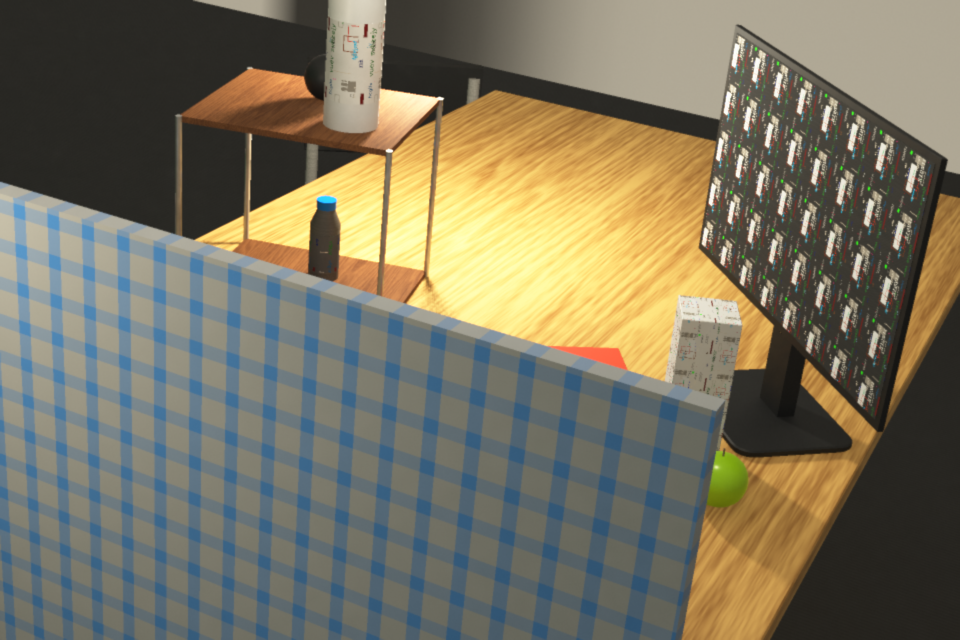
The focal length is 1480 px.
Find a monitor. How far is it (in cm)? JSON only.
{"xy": [814, 245], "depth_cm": 183.4}
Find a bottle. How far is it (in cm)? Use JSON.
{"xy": [324, 240], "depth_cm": 220.1}
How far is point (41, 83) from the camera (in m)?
5.871
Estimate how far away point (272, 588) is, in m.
1.250
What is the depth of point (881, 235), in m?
1.683
